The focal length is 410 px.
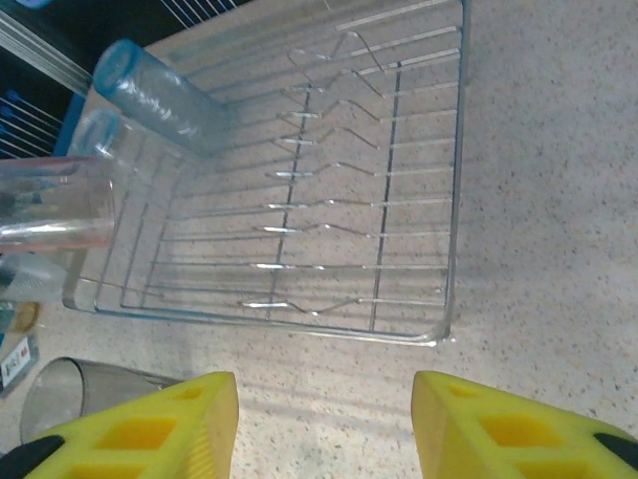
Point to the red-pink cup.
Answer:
[44, 205]

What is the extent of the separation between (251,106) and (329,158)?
0.549ft

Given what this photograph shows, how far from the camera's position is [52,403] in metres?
0.353

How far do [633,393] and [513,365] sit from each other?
2.86 inches

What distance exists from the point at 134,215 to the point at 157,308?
0.559 feet

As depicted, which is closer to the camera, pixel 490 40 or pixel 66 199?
pixel 66 199

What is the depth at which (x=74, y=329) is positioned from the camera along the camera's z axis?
1.911ft

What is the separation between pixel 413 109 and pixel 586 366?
0.923ft

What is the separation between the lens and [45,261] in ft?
2.036

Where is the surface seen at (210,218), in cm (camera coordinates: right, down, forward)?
(-13.9, -2.7, 52.3)

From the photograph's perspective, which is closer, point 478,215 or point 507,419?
point 507,419

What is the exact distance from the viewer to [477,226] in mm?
356

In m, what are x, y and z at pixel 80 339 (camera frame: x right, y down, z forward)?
(-0.335, 0.140, 0.570)

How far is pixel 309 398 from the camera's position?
1.239ft

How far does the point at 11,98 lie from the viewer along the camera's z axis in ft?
2.519

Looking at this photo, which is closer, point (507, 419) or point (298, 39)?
point (507, 419)

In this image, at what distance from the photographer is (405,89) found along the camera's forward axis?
0.442 m

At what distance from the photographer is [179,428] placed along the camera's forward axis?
0.066m
